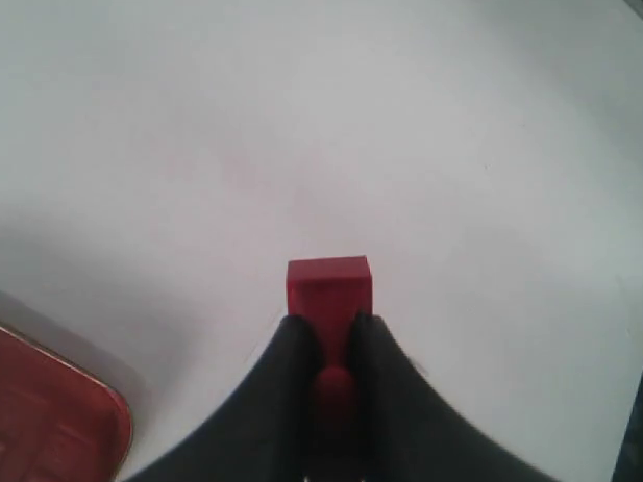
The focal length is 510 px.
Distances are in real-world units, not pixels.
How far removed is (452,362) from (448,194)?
12.1 cm

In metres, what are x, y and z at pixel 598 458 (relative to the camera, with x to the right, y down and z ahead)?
(0.188, 0.147, 0.357)

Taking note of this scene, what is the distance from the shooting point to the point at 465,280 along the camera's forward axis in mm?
365

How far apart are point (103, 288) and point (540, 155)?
347mm

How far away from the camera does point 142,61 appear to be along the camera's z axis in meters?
0.321

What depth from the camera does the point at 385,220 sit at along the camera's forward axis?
0.355m

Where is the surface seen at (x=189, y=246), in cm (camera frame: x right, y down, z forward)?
(-7.8, 0.3, 30.3)

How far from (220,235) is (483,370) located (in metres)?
0.195

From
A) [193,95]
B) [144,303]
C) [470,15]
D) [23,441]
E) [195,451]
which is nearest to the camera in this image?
[195,451]

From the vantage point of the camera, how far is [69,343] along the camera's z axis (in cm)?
26.8

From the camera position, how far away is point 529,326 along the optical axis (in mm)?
373

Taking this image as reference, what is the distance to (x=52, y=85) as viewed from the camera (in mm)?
299

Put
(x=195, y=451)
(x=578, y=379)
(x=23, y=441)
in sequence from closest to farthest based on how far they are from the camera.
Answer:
(x=195, y=451) < (x=23, y=441) < (x=578, y=379)

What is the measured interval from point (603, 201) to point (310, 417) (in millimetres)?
418

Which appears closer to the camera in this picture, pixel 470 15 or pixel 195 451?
pixel 195 451

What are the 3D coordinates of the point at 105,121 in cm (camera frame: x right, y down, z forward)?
(-12.8, -7.1, 30.4)

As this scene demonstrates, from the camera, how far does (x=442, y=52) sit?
41.7 cm

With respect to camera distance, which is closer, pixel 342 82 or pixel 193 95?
pixel 193 95

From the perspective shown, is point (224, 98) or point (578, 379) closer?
point (224, 98)

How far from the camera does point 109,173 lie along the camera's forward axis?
0.977ft

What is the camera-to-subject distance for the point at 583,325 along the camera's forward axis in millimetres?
389

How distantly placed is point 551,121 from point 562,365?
0.677 feet

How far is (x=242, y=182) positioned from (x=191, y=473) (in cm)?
27.2
